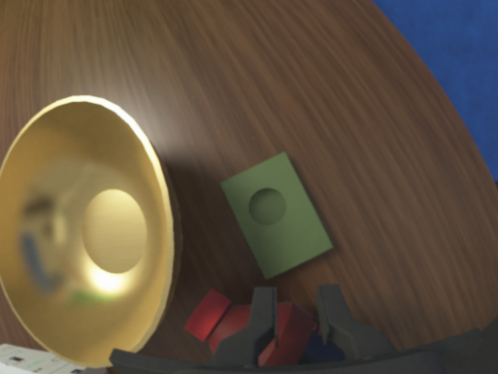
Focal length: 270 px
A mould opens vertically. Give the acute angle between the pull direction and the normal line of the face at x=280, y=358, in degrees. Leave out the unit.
26
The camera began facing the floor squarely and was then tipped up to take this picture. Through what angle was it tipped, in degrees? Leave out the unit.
11
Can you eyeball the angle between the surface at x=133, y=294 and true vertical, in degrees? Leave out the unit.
50
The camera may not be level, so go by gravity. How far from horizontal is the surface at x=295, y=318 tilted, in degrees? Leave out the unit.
69
